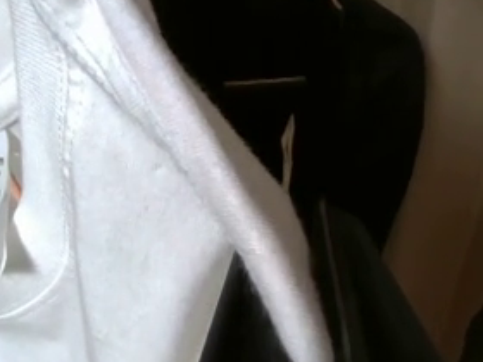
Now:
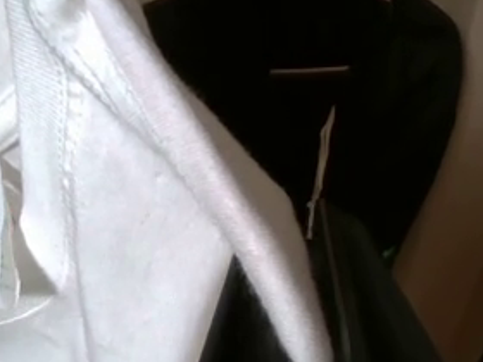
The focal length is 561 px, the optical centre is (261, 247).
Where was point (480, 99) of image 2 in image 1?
[445, 98]
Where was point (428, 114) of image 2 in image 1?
[394, 117]
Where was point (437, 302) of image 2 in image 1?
[421, 302]
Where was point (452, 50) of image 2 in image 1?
[412, 53]
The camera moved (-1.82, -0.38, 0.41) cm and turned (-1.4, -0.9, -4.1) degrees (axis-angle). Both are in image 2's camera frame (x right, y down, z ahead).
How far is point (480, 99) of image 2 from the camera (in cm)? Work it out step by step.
In image 1: (445, 98)
Lens distortion: small
Without the rotation = (445, 98) rotated by (1.4, 0.9, 4.1) degrees = (467, 96)
Parallax in x = 467 - 480 = -13 px
Pixels from centre = 467 - 261 = 206 px
Depth = (focal length · move right - pixels from centre · move ahead) / parallax = (561 · (-1.82) - 206 · 0.41) / (-13) = (-1021.02 - 84.46) / (-13) = -1105.48 / (-13) = 85.0 cm
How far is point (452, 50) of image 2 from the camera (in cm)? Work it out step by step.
In image 1: (412, 53)
Lens distortion: small
Without the rotation = (412, 53) rotated by (1.4, 0.9, 4.1) degrees = (437, 48)
Parallax in x = 437 - 452 = -15 px
Pixels from centre = 437 - 261 = 176 px
Depth = (focal length · move right - pixels from centre · move ahead) / parallax = (561 · (-1.82) - 176 · 0.41) / (-15) = (-1021.02 - 72.16) / (-15) = -1093.18 / (-15) = 72.9 cm
